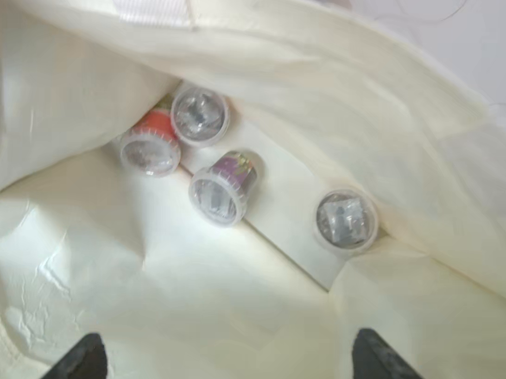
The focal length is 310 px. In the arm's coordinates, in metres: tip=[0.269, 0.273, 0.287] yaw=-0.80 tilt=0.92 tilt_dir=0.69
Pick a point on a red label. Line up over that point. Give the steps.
Red label: at (159, 123)
Spot straight below the gripper: (203, 339)
Gap right in the image ≈ -0.061 m
Gap up in the image ≈ 0.208 m
Image right, in the arm's axes = (cos(yaw), sin(yaw)) = (cos(-0.80), sin(-0.80)) = (0.697, -0.717)
Image up, in the arm's axes = (-sin(yaw), cos(yaw)) = (0.717, 0.697)
Move = gap right × image right + gap up × image up = -0.061 × (0.697, -0.717) + 0.208 × (0.717, 0.697) = (0.107, 0.189) m
Goal = tip + move = (0.269, 0.273) + (0.107, 0.189) = (0.376, 0.462) m
Distance to move = √(0.107² + 0.189²) = 0.217 m
Lined up to begin with (within 0.02 m)? 0.217 ≥ 0.02, so no
